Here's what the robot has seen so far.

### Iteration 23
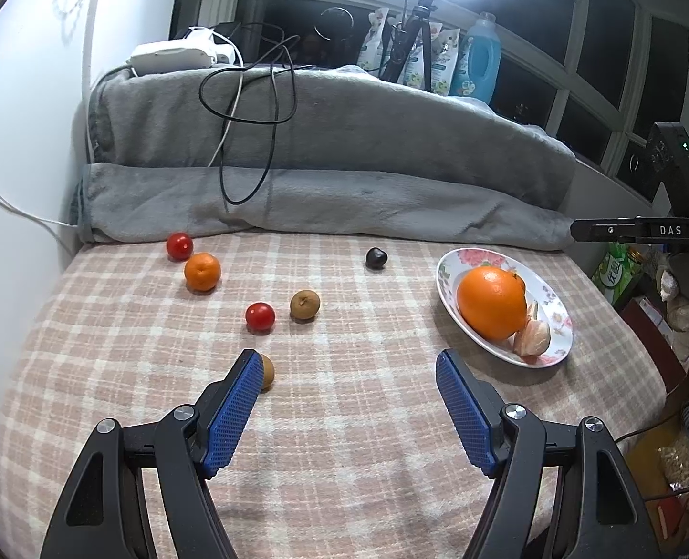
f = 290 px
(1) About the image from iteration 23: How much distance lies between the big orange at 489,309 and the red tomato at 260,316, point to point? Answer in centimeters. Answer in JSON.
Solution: {"value_cm": 19.6}

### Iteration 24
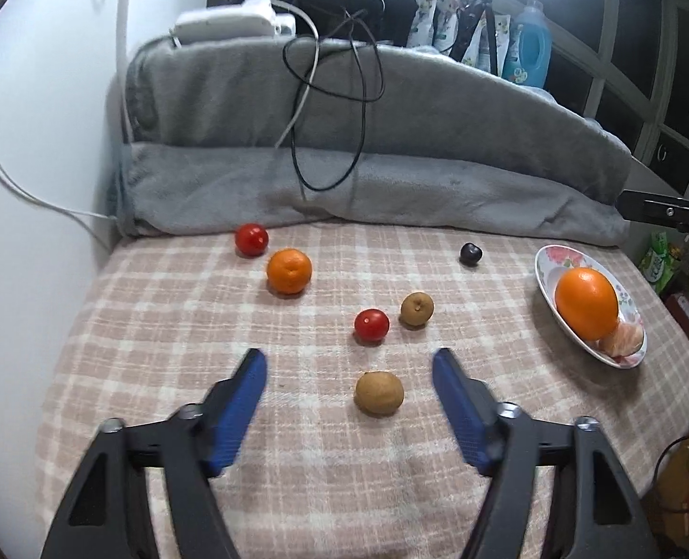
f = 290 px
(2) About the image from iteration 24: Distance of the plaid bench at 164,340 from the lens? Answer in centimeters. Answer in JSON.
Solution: {"value_cm": 18.7}
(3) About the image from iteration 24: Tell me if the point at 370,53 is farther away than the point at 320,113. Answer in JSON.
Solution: {"value": false}

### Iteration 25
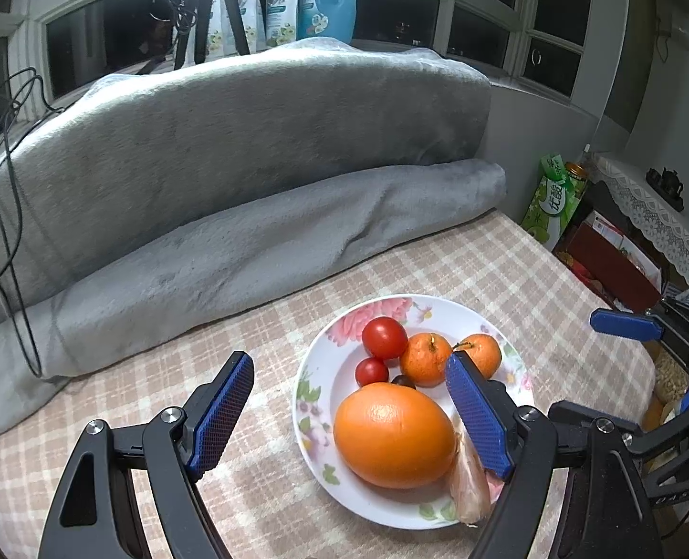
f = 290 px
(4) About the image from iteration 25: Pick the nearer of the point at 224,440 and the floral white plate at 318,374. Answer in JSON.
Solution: {"value": "point at 224,440"}
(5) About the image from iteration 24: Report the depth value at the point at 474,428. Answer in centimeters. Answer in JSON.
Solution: {"value_cm": 7.3}
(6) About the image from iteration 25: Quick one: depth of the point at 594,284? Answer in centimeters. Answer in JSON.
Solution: {"value_cm": 55.6}
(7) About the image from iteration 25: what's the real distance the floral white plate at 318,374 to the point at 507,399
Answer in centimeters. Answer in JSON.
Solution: {"value_cm": 13.8}
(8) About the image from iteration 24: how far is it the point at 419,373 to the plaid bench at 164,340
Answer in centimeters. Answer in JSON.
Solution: {"value_cm": 18.9}
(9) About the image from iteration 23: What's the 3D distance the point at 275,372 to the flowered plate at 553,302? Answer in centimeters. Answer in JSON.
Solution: {"value_cm": 32.0}
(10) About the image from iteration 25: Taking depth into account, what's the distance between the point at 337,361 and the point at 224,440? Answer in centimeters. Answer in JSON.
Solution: {"value_cm": 13.1}
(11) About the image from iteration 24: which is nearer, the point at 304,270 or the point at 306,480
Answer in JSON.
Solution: {"value": "point at 306,480"}
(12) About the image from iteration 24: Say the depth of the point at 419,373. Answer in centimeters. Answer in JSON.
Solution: {"value_cm": 19.6}
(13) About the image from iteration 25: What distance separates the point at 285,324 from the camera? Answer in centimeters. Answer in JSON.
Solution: {"value_cm": 25.2}
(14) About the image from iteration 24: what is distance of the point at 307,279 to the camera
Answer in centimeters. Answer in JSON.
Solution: {"value_cm": 23.4}
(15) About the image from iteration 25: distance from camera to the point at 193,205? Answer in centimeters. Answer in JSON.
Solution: {"value_cm": 22.1}
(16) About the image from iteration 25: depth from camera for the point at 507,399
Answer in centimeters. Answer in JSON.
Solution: {"value_cm": 8.0}
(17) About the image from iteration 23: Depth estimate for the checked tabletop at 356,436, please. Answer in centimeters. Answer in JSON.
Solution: {"value_cm": 18.1}
